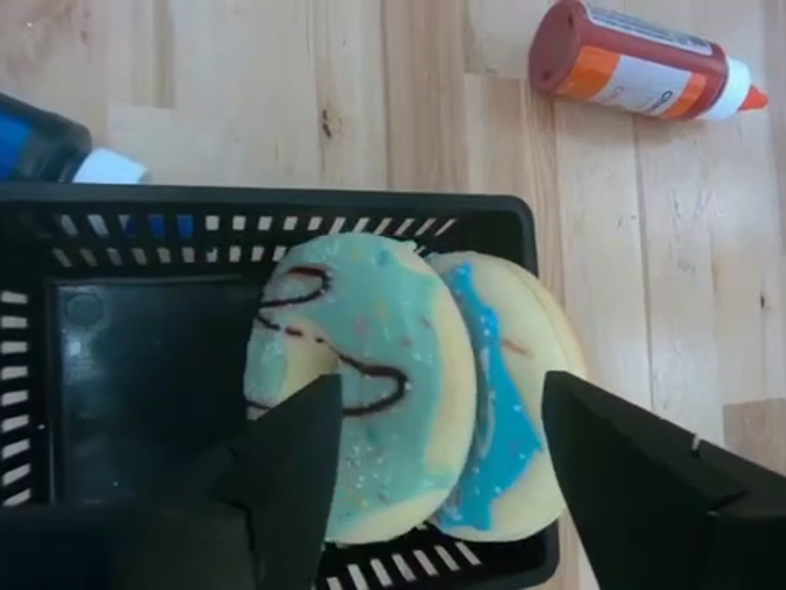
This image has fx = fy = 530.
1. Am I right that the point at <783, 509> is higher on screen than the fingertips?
no
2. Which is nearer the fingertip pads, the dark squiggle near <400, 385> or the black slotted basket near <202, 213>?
the dark squiggle
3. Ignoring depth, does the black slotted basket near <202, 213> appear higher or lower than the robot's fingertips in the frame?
higher
